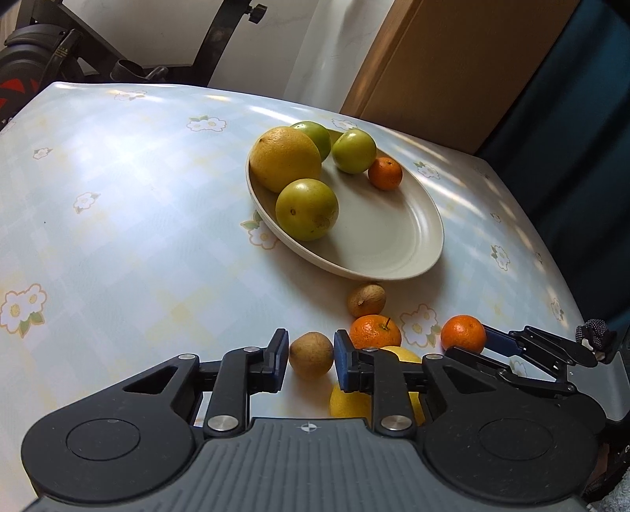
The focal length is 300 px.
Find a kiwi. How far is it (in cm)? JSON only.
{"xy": [311, 355], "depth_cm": 14.7}
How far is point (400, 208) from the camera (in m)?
0.304
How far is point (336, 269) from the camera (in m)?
0.201
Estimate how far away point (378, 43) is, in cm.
37.3
